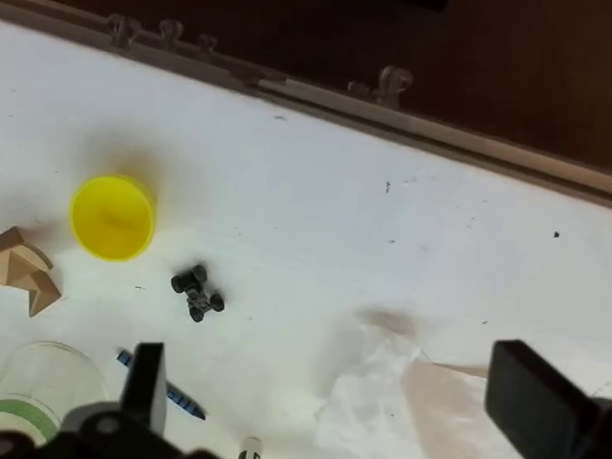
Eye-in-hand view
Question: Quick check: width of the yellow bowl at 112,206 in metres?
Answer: 0.059

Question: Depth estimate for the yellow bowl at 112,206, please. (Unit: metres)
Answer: 0.419

